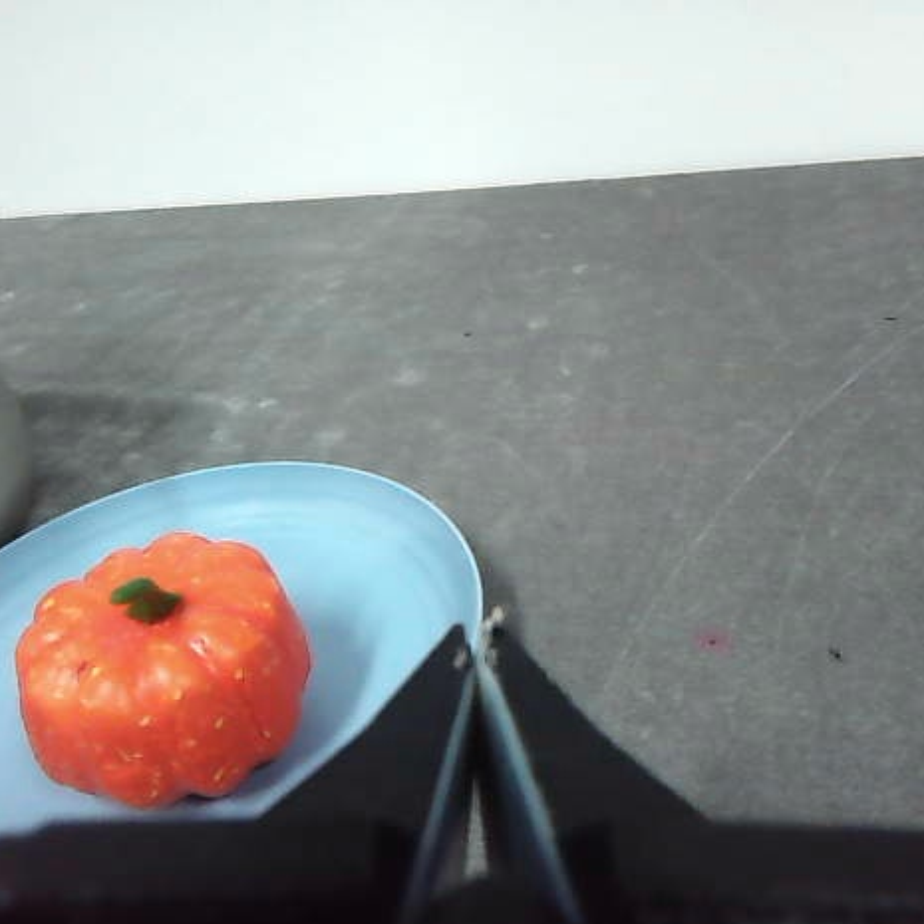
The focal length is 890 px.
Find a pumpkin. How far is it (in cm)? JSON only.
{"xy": [163, 666], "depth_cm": 23.5}
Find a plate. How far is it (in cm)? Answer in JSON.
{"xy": [362, 537], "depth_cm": 34.7}
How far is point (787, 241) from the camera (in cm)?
56.3
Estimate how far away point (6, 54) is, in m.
0.739
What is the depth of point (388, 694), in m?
0.285
